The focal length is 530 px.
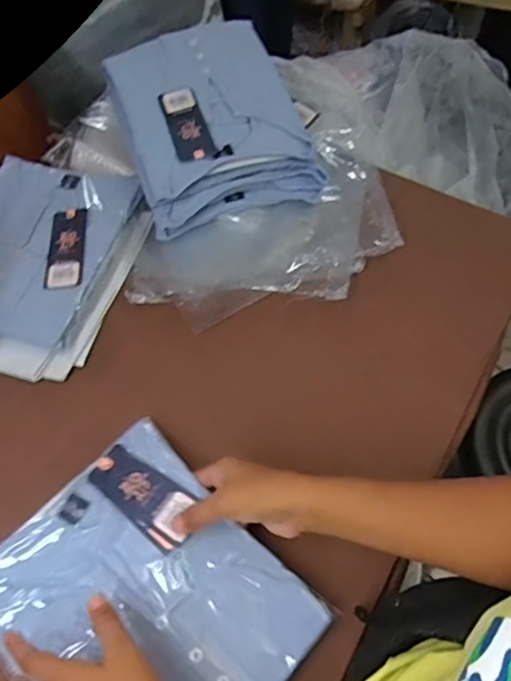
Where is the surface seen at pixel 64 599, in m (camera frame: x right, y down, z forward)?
(-0.164, 0.222, 0.455)

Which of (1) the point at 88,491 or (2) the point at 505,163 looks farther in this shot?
(2) the point at 505,163

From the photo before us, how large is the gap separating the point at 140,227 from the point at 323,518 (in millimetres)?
433

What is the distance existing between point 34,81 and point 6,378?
0.50m

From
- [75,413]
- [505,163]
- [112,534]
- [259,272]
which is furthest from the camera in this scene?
[505,163]

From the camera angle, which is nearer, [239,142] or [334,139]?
[239,142]

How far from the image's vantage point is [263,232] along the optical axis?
0.67m

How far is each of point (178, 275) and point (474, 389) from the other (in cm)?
36.5

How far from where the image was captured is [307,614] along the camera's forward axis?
0.44m

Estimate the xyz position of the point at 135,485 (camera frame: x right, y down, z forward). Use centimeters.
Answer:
(-11.2, 13.5, 49.5)

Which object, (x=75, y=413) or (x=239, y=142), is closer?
(x=75, y=413)

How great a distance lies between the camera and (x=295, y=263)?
0.65 metres

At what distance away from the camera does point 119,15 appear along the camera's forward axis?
83.0 cm

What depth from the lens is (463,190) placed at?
2.490ft

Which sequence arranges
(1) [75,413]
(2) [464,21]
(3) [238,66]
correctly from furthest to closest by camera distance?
(2) [464,21], (3) [238,66], (1) [75,413]

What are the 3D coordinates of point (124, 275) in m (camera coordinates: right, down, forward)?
(-0.158, -0.078, 0.643)

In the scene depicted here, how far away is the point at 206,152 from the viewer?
0.63m

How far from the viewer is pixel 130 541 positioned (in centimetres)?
46.8

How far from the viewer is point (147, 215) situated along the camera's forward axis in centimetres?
69.2

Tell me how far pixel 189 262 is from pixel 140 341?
0.12 meters

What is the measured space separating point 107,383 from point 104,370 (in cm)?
1.6

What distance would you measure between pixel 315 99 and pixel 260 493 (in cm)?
63.2

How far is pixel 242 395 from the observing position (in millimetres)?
602
